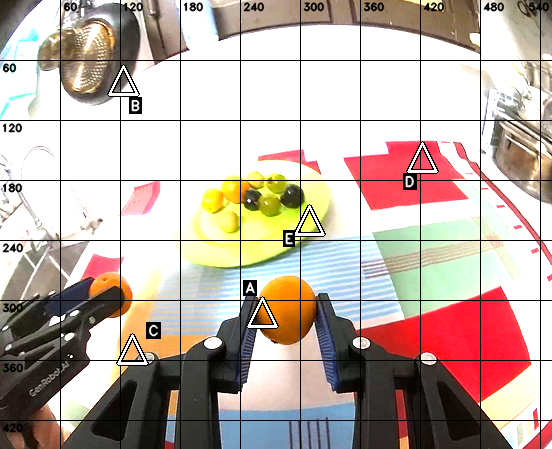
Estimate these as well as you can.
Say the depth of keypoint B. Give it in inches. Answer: It's about 11.5 inches away.
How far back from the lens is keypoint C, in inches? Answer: Maybe 7.0 inches.
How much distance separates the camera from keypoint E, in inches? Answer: Keypoint E sits about 9.8 inches away.
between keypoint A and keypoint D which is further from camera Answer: That would be keypoint D.
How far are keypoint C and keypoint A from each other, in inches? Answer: Roughly 7.4 inches in a straight line.
